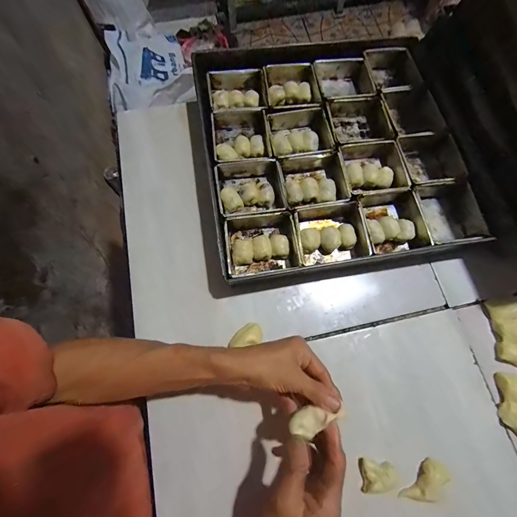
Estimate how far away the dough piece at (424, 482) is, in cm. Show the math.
Edge pixels: (438, 461), (410, 499)
Real size ~ 6.2 cm
Size in pixels = sqrt((438 - 410)**2 + (499 - 461)**2) = 47 px
Focal length ~ 270 px
Distance = focal length * real size / size in pixels = 270 * 6.2 / 47 = 35.6 cm
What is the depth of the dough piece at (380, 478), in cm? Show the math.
Edge pixels: (360, 475), (398, 475)
Real size ~ 4.9 cm
Size in pixels = 398 - 360 = 38 px
Distance = focal length * real size / size in pixels = 270 * 4.9 / 38 = 34.8 cm
